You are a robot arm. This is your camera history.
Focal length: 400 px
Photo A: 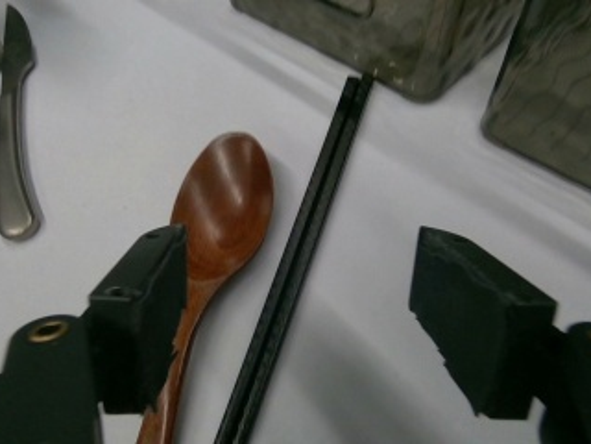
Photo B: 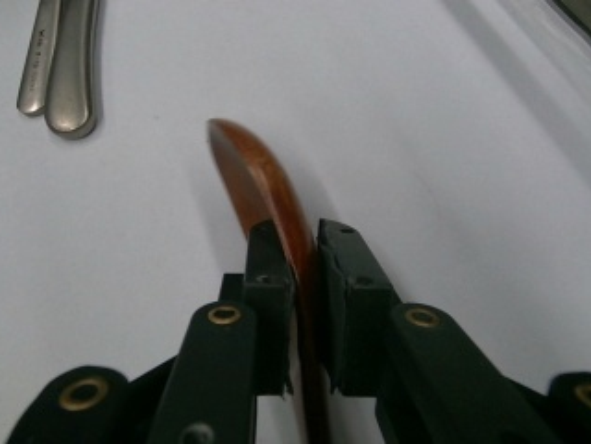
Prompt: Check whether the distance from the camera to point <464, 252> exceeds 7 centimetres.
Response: yes

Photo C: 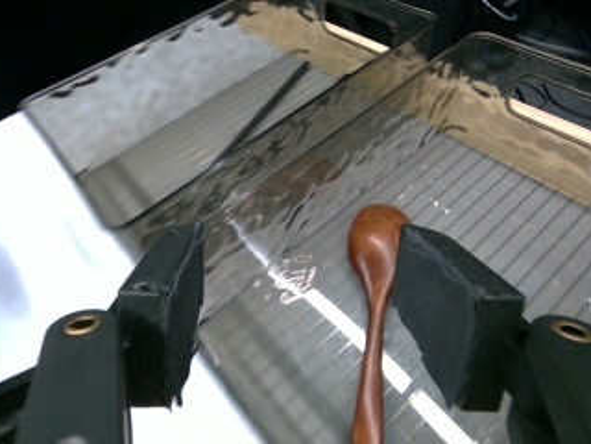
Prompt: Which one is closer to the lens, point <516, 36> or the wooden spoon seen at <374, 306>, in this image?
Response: the wooden spoon seen at <374, 306>

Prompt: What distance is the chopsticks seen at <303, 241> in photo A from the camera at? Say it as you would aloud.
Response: sixteen centimetres

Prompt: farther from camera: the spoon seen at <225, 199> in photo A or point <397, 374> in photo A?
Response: the spoon seen at <225, 199> in photo A

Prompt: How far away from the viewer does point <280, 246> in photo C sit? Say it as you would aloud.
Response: twenty-six centimetres

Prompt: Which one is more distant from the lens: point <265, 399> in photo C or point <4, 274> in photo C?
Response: point <4, 274> in photo C

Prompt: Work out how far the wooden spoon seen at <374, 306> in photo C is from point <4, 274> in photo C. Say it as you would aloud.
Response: twenty-six centimetres

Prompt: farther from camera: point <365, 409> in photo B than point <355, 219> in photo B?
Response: no

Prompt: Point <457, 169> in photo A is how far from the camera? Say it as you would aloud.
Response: seventeen centimetres

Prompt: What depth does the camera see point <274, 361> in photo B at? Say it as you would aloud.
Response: seven centimetres

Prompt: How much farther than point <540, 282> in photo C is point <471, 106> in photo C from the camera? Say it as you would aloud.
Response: six centimetres

